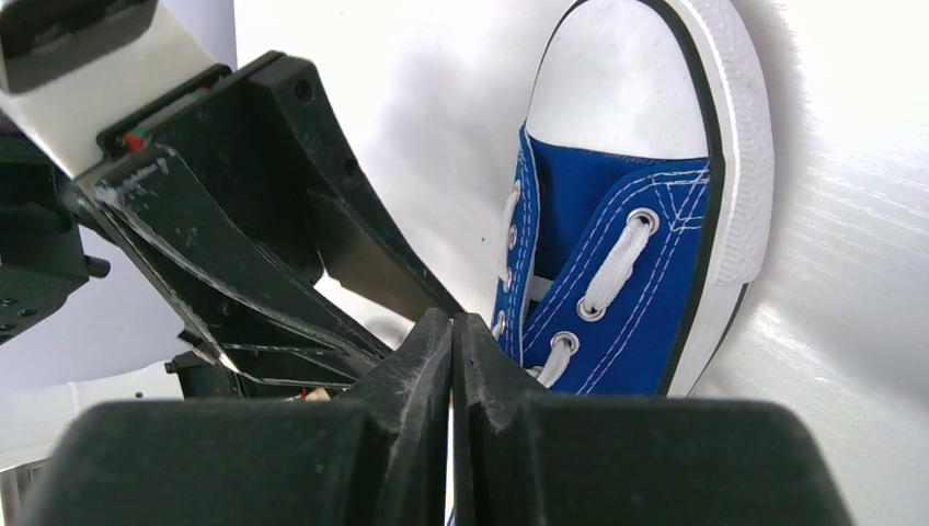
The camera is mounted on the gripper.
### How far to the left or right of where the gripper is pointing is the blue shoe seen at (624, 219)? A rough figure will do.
right by 55 millimetres

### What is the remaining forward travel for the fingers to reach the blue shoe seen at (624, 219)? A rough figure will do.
25 millimetres

